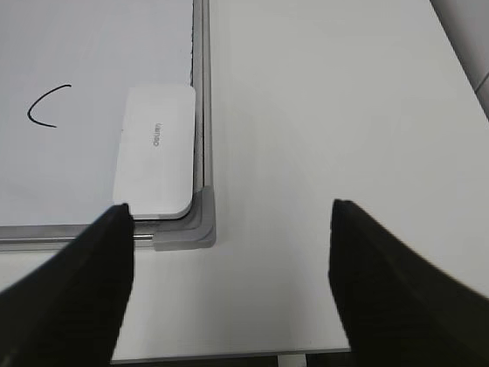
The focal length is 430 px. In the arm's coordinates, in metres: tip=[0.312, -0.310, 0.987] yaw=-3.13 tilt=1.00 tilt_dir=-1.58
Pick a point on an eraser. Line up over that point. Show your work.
Eraser: at (156, 150)
Where the gripper would land: (213, 344)
Gap right in the image: about -0.048 m
Gap up in the image: about 0.142 m
Image right, in the arm's axes = (cos(yaw), sin(yaw)) = (cos(-3.13), sin(-3.13)) = (-1.000, -0.012)
Image up, in the arm's axes = (-sin(yaw), cos(yaw)) = (0.012, -1.000)
Move = gap right * image right + gap up * image up = -0.048 * (-1.000, -0.012) + 0.142 * (0.012, -1.000) = (0.050, -0.141) m
Target = tip + move = (0.312, -0.310) + (0.050, -0.141) = (0.362, -0.451) m
Length of the move = sqrt(0.050^2 + (-0.141)^2) = 0.150 m
Lined up before moving (within 0.02 m)? 0.150 >= 0.02, so no
